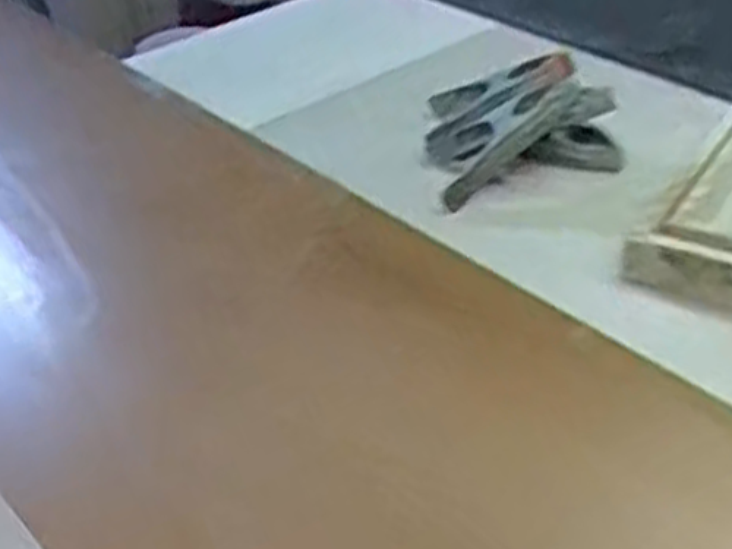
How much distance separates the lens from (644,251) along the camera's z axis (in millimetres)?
891

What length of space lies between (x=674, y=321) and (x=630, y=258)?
0.065 meters

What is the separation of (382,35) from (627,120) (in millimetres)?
378

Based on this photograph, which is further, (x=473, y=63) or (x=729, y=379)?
(x=473, y=63)

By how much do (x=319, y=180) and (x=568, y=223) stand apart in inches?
10.03

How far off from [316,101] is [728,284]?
55.8cm

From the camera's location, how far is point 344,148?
133.4cm

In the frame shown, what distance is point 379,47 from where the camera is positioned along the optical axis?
132.4 cm

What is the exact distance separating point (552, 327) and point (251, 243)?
328 millimetres

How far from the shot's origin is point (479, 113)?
1.107 meters

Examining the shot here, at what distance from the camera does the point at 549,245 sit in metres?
1.084

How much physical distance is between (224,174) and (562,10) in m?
0.628

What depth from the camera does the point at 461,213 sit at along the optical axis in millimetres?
1045

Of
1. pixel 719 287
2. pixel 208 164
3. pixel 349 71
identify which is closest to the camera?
pixel 719 287

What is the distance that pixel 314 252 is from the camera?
0.949 meters

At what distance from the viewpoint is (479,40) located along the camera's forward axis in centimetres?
128.4

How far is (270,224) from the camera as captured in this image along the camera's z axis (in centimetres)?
99.3

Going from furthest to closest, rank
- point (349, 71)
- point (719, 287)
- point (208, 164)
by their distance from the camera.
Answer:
point (349, 71), point (208, 164), point (719, 287)

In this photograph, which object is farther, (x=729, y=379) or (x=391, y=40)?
(x=391, y=40)

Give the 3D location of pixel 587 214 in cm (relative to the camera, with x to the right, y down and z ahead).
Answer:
(22.1, -6.0, 107.8)

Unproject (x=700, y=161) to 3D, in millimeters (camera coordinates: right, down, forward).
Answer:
(299, -101, 967)

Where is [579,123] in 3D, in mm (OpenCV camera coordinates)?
(204, -144, 1037)

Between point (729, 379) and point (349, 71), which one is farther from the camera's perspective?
point (349, 71)
